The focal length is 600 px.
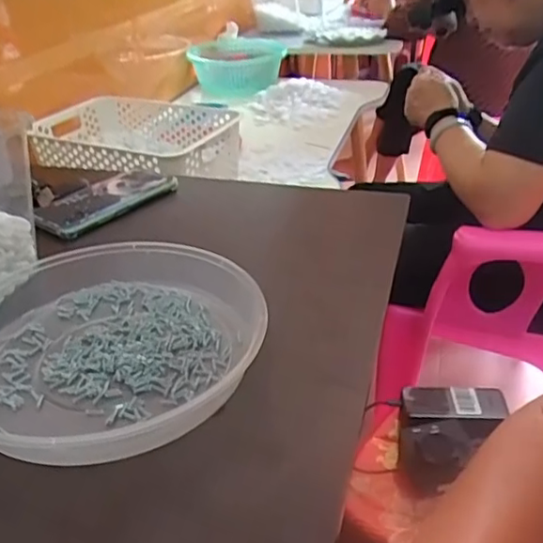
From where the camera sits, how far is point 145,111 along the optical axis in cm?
108.0

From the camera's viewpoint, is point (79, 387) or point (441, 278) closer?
point (79, 387)

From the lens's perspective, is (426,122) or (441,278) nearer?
(441,278)

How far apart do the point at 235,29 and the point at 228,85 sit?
1.136 ft

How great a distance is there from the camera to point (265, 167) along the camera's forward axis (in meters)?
1.07

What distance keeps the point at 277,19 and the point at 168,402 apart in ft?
6.00

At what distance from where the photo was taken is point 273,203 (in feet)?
2.27

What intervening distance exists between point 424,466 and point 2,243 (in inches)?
19.84

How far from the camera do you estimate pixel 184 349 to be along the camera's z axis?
45.3cm

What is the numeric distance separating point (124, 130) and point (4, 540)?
2.897 feet

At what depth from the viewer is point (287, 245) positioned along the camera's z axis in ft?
1.97

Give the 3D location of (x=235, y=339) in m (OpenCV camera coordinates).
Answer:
(-0.028, 0.053, 0.463)

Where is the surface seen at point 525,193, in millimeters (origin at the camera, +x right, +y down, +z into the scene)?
(371, -114, 876)

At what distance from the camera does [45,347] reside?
470mm

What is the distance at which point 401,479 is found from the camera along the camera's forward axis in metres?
0.70

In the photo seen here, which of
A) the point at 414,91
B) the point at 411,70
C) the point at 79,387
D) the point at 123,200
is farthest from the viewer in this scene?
the point at 411,70

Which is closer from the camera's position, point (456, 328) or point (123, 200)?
point (123, 200)

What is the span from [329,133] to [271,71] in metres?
0.41

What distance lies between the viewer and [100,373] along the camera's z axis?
0.44 meters

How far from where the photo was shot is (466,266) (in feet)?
2.89

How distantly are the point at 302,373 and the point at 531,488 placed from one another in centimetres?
18.4

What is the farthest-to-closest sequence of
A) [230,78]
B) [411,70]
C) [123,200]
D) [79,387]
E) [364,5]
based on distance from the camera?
1. [411,70]
2. [364,5]
3. [230,78]
4. [123,200]
5. [79,387]

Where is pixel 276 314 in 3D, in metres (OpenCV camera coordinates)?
(0.004, 0.035, 0.482)
